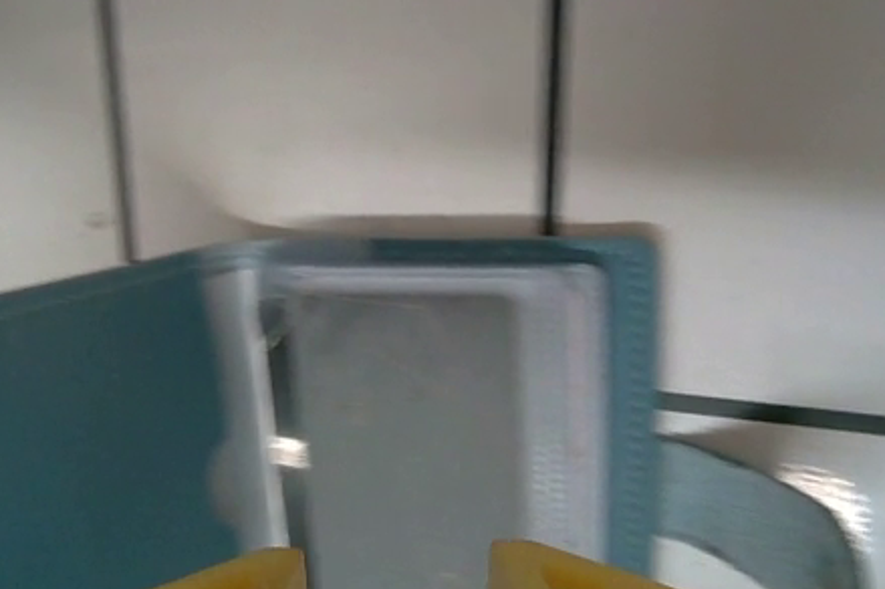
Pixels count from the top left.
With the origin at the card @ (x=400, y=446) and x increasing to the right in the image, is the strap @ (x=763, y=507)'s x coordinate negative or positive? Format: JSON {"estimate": "positive"}
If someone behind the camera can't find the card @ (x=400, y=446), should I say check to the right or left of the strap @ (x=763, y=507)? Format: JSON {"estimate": "left"}
